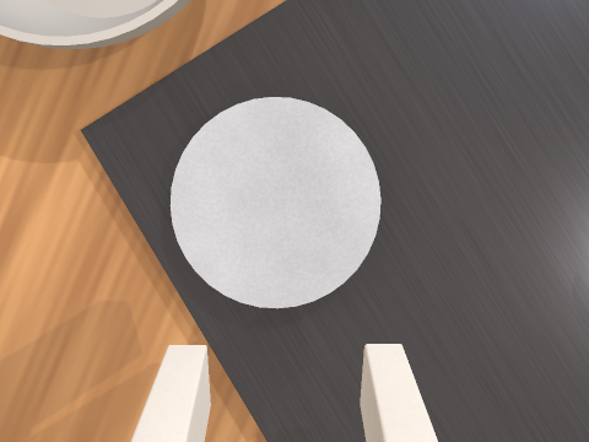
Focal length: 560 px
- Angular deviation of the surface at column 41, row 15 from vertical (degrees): 41 deg
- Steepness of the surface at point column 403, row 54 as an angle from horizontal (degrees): 0 deg
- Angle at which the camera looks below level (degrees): 85 deg
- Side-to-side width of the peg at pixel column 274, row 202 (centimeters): 5.4 cm
